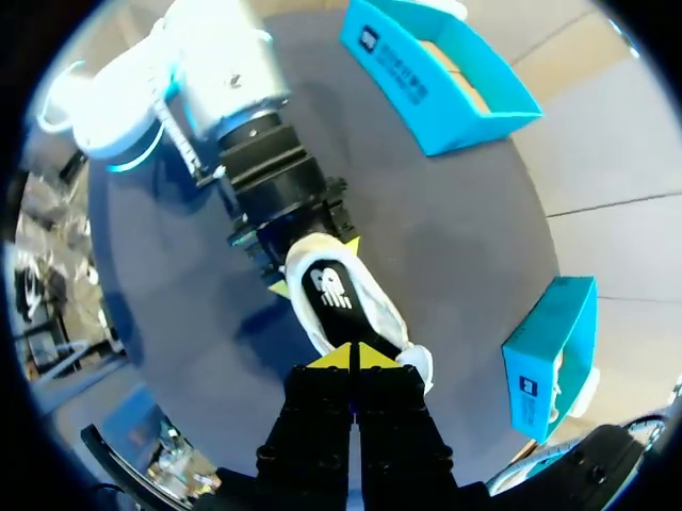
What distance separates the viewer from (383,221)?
32.4 cm

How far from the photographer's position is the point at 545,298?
0.410m

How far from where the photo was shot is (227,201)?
0.888 feet

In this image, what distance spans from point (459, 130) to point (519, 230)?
0.289 meters

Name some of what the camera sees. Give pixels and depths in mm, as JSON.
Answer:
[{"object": "shoe", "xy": [331, 298], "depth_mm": 263}]

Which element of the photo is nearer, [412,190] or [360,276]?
[360,276]

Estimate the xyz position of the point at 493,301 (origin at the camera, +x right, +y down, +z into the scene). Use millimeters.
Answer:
(270, 79, 376)

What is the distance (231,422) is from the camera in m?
0.254

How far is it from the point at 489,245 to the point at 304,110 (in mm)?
411

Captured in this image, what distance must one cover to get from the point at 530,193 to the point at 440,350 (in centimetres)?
45.4

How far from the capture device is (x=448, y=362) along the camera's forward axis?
1.137ft

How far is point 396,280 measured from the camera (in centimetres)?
32.6

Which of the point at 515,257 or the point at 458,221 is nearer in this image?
the point at 458,221

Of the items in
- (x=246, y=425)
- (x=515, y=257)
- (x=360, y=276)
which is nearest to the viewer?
(x=360, y=276)

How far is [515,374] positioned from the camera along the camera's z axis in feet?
1.171

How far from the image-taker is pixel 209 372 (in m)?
0.253

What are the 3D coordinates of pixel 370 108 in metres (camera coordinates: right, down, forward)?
(0.025, -0.270, 0.328)

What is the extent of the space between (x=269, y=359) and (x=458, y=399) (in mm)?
364
